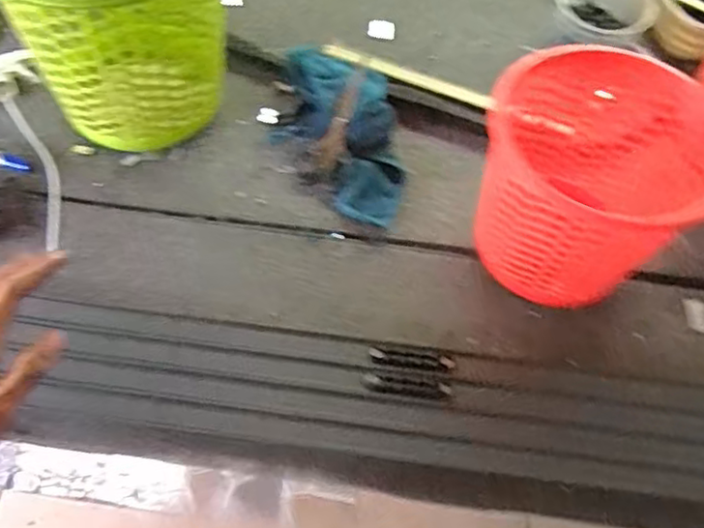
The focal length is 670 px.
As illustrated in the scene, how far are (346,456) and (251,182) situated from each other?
32.6 centimetres

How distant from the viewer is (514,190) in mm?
577

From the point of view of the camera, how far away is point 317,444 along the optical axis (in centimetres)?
61.2

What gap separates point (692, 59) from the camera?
86.5cm

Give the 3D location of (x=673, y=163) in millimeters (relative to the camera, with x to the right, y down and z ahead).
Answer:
(340, -107, 724)

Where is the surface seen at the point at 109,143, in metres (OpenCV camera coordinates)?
(-0.269, -0.134, 0.726)

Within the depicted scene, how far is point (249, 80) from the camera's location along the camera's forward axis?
82.2 cm

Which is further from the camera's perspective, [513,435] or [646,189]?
[646,189]

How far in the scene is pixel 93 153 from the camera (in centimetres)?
73.5

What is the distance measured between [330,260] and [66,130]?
1.198 feet

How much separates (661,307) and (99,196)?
0.614 metres

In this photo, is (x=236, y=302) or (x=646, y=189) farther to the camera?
(x=646, y=189)

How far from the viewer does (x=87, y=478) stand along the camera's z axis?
4.984ft

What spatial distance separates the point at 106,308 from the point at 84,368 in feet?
0.214

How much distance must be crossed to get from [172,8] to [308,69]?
0.833 ft

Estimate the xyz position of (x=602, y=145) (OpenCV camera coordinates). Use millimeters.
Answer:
(264, -126, 717)

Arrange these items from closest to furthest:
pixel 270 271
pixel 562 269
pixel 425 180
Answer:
pixel 562 269 < pixel 270 271 < pixel 425 180

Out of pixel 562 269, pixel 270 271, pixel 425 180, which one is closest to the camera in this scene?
pixel 562 269

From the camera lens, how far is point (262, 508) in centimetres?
157.9

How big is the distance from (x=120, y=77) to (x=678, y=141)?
566 mm

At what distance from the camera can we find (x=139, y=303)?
2.194ft

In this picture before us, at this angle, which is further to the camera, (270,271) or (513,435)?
(270,271)

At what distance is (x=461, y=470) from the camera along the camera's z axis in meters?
0.612
